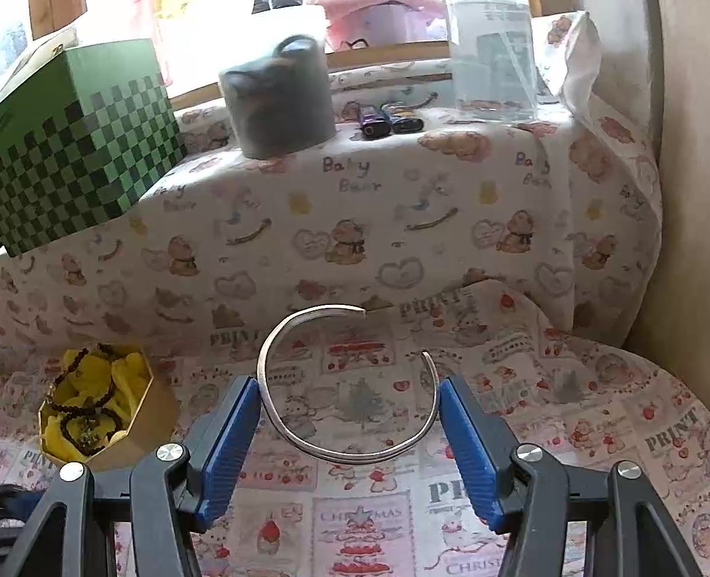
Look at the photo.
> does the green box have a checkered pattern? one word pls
Yes
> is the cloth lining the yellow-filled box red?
no, it's yellow
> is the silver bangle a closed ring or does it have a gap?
it has a gap
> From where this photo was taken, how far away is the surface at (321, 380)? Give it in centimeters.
~24.7 cm
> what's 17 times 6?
it's 102
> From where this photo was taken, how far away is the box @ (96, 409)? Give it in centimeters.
~23.1 cm
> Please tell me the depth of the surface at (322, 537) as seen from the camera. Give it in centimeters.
~15.8 cm
